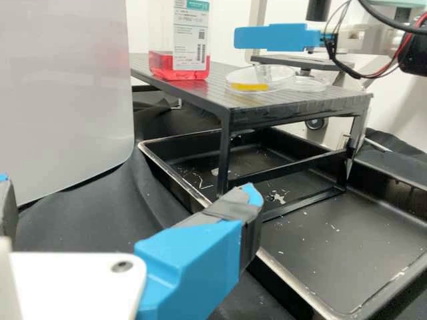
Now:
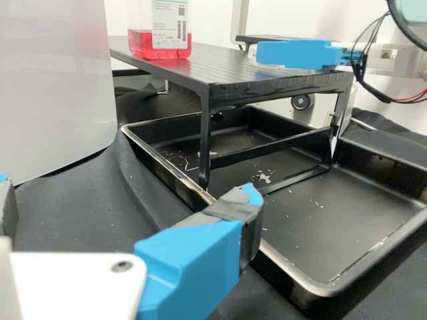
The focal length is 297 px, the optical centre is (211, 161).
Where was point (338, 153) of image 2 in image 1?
[353, 175]
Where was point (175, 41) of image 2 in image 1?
[195, 63]
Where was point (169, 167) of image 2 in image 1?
[185, 186]
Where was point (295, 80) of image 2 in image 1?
[313, 104]
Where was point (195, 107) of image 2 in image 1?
[208, 124]
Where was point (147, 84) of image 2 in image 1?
[161, 99]
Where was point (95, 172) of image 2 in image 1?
[112, 188]
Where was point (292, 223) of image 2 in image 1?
[308, 247]
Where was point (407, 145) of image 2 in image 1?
[422, 168]
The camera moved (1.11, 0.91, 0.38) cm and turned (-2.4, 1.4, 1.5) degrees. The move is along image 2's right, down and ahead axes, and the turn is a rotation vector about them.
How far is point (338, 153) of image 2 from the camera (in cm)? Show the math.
Same point in image 1: (353, 175)
Lens distortion: small
With the camera's turn undone = (353, 175) rotated by (2.4, -1.4, -1.5) degrees = (344, 159)
Shift in x = 344 - 338 = 6 px, too small to triangulate
Depth ≈ 47.4 cm
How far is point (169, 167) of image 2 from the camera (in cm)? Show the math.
Same point in image 1: (185, 186)
Lens distortion: small
With the camera's turn undone = (185, 186) rotated by (2.4, -1.4, -1.5) degrees = (178, 174)
Shift in x = 178 - 169 = 9 px, too small to triangulate
Depth ≈ 37.7 cm
